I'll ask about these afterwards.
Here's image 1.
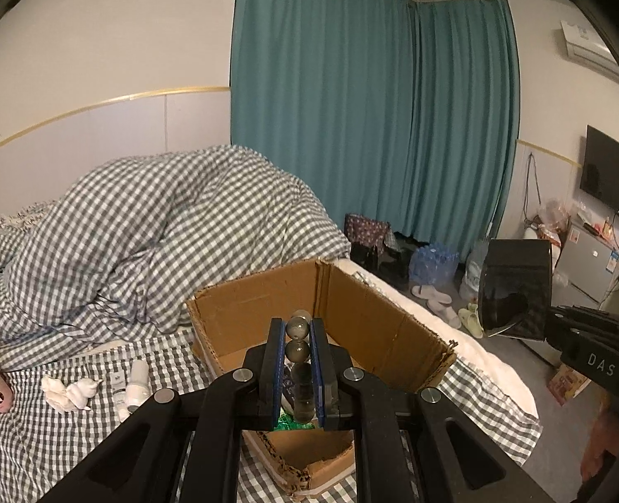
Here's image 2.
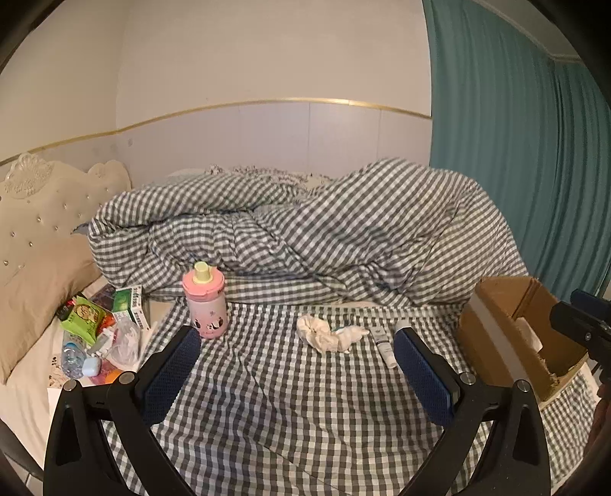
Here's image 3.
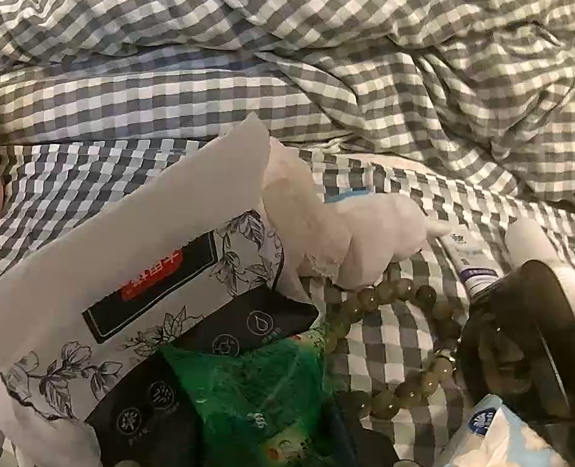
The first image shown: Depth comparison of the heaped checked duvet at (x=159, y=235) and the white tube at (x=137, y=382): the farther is the heaped checked duvet.
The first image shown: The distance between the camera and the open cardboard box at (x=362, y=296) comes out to 36 centimetres.
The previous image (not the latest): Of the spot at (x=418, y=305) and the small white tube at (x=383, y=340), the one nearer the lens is the small white tube at (x=383, y=340).
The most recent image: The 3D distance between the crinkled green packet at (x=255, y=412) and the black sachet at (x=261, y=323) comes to 4 centimetres.
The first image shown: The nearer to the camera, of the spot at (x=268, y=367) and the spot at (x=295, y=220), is the spot at (x=268, y=367).
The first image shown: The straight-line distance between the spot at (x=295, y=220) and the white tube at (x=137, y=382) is 45 centimetres.
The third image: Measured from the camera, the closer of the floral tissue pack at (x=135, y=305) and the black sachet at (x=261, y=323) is the floral tissue pack.
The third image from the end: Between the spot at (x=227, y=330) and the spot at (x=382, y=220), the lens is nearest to the spot at (x=227, y=330).
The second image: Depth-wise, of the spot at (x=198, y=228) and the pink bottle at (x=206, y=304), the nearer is the pink bottle at (x=206, y=304).
